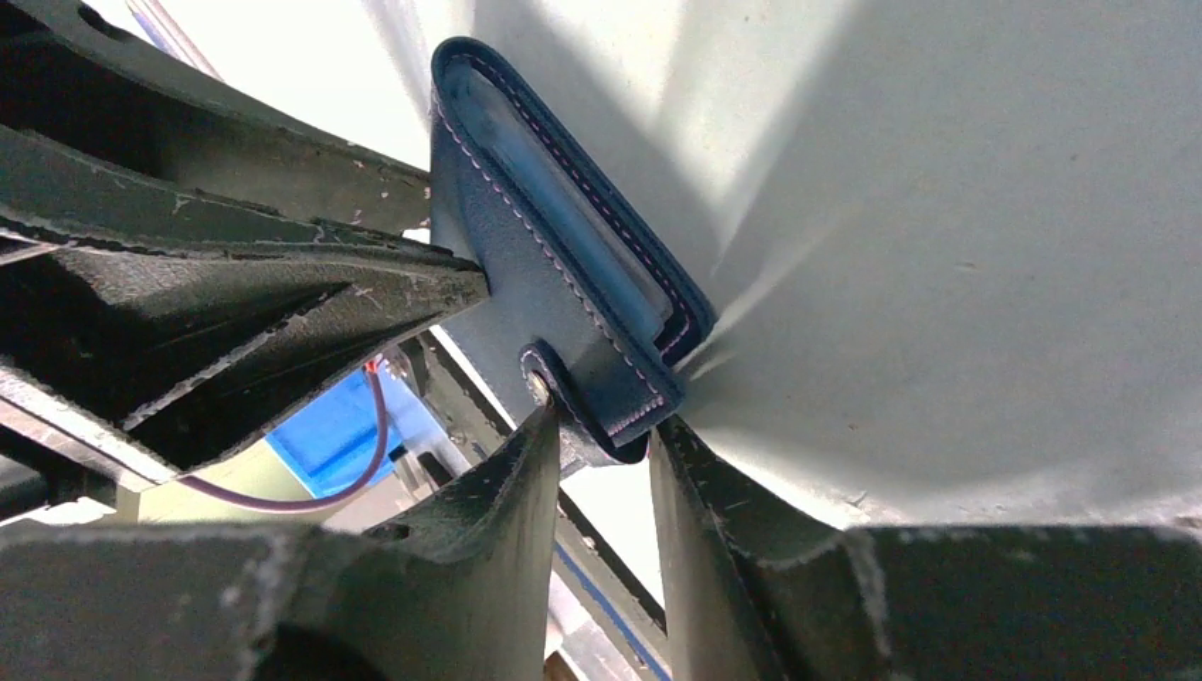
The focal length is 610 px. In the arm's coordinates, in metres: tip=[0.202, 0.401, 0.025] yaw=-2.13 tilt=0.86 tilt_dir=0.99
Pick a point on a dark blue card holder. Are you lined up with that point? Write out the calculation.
Dark blue card holder: at (598, 304)
Going straight down, the gripper lands at: (603, 413)
Gap right in the image ≈ 0.002 m
Gap up in the image ≈ 0.042 m
Image right, in the arm's axes = (cos(yaw), sin(yaw)) = (cos(-2.13), sin(-2.13)) = (-0.531, -0.848)
Image up, in the arm's axes = (-sin(yaw), cos(yaw)) = (0.848, -0.531)
Move = gap right × image right + gap up × image up = 0.002 × (-0.531, -0.848) + 0.042 × (0.848, -0.531) = (0.035, -0.024) m
New position = tip + move = (0.202, 0.401) + (0.035, -0.024) = (0.237, 0.377) m
Distance to move = √(0.035² + (-0.024)²) = 0.042 m
Lined up (within 0.02 m)? 0.042 ≥ 0.02, so no
